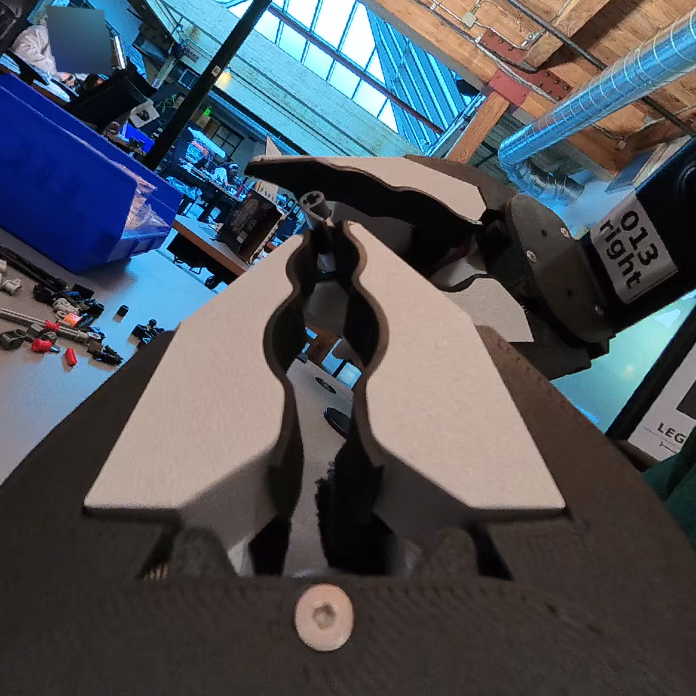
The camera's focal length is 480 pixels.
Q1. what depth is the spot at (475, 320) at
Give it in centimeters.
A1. approx. 16.7cm

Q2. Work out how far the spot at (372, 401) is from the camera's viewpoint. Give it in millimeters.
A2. approx. 81mm

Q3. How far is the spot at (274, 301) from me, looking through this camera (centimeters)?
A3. approx. 10.1cm

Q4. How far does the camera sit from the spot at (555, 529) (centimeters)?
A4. approx. 6.6cm

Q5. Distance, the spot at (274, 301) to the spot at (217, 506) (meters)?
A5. approx. 0.045m

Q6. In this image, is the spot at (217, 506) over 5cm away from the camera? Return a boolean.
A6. true

